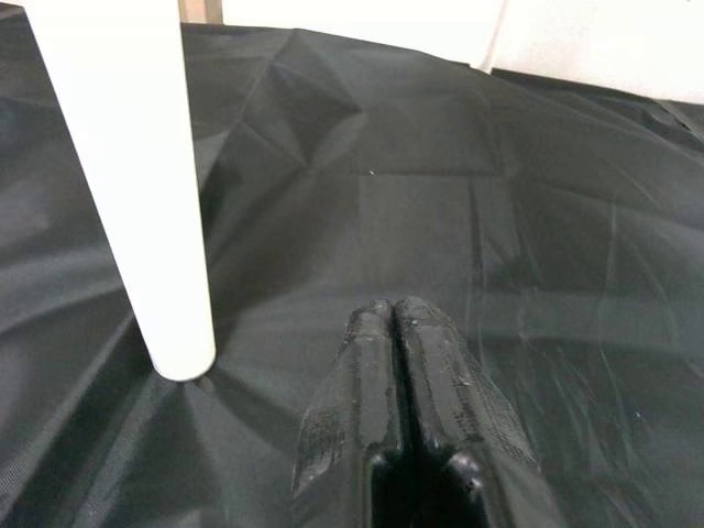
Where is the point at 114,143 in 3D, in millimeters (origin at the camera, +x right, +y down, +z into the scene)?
(-62, -31, 115)

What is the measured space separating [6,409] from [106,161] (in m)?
0.099

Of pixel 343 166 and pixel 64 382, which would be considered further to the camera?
pixel 343 166

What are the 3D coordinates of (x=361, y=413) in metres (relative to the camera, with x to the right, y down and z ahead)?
(0.001, 0.021, 0.063)

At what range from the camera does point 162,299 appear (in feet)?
0.475

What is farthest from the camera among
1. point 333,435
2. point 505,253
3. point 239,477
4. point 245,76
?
point 245,76

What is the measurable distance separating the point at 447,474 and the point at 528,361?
0.169 metres

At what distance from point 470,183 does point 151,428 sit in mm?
249

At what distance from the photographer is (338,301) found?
0.218 meters

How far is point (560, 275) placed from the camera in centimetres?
26.1

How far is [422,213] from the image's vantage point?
0.281m

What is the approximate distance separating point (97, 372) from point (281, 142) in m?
0.198

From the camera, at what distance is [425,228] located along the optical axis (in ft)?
0.889

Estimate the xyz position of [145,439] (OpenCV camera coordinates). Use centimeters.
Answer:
(-7.5, 6.3, 15.8)

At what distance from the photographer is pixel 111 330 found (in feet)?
0.585

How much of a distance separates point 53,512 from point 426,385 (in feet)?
0.458

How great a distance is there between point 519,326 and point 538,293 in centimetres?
3.1

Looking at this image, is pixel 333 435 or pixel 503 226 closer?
pixel 333 435

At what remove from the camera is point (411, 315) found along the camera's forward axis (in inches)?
3.30

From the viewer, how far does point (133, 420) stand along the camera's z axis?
0.162 meters

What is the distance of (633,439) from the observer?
191mm

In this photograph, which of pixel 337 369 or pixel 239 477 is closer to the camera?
pixel 337 369

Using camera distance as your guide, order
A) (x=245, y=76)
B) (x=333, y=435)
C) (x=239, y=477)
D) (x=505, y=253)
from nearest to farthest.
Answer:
1. (x=333, y=435)
2. (x=239, y=477)
3. (x=505, y=253)
4. (x=245, y=76)
